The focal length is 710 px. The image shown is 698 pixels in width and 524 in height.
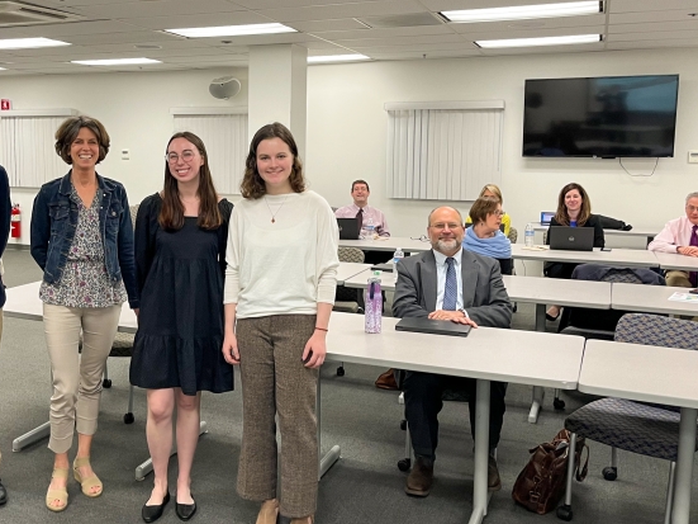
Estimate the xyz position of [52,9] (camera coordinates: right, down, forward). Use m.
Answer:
(-2.43, -2.07, 5.74)

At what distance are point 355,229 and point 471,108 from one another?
8.80 feet

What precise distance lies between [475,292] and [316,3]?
3.07m

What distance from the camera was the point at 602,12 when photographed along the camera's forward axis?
5.89 metres

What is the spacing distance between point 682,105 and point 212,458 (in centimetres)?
663

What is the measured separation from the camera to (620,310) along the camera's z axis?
4248 mm

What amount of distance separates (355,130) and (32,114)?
17.5 ft

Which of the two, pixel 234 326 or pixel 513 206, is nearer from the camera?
pixel 234 326

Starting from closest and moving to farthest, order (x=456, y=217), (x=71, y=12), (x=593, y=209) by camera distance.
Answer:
(x=456, y=217), (x=71, y=12), (x=593, y=209)

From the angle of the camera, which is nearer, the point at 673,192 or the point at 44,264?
the point at 44,264

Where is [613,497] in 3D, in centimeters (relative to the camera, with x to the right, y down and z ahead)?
(119, 106, 324)

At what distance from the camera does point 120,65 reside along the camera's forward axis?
9.45 m

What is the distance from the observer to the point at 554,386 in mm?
2499

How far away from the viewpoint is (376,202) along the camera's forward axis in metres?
9.23

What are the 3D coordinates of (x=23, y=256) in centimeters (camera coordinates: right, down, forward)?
(-495, -8, 1061)

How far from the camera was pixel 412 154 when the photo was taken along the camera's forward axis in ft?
29.3

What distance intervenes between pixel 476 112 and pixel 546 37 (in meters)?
1.53

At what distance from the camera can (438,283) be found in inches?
136

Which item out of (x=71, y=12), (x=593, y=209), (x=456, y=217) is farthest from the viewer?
(x=593, y=209)

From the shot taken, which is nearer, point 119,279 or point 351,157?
point 119,279

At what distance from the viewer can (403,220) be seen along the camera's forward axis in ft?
30.1

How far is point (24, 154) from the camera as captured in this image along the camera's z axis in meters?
11.1

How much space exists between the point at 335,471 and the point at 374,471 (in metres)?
0.19
